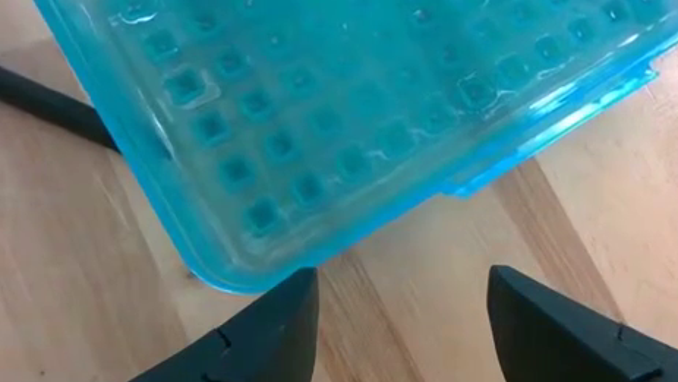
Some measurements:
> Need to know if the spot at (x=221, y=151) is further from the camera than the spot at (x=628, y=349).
yes
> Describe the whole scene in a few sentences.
A see-through blue plastic piece with rounded corners and rows of small square shapes takes up much of the upper part of the view, on a light wooden surface with darker strips. A black, cable-like object shows at the left edge. Two black gripper fingers reach in from the bottom, with a gap between them.
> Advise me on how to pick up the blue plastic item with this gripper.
Close the fingers gently on its edge and keep it level as you lift it.
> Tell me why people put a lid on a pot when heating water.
A lid traps heat and steam, so the water boils sooner and uses less energy.
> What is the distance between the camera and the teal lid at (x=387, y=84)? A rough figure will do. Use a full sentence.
The picture puts the teal lid at (x=387, y=84) at a depth of 0.16 m.
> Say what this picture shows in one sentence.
A translucent blue plastic item with a grid of small squares lies on a wooden surface in front of two dark gripper fingers.
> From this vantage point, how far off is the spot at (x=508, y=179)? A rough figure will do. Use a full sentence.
From the lens, the spot at (x=508, y=179) is about 0.16 m away.
